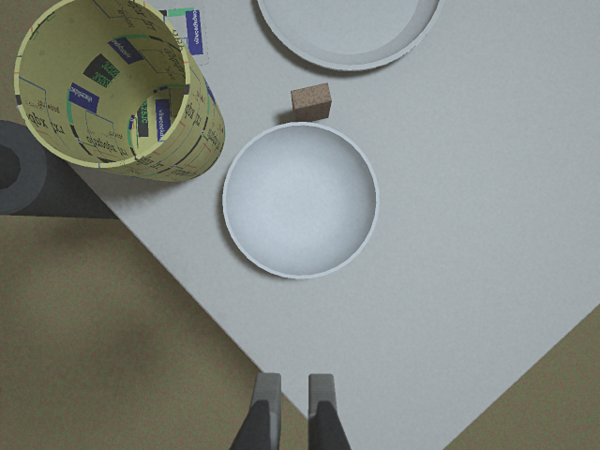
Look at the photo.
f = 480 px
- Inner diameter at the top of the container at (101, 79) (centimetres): 10.3 centimetres
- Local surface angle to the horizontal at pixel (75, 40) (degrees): 89°
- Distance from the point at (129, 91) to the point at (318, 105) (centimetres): 17.3 centimetres
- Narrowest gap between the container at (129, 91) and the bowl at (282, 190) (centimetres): 2.0 centimetres
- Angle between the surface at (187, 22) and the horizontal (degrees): 0°
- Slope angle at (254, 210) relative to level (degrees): 41°
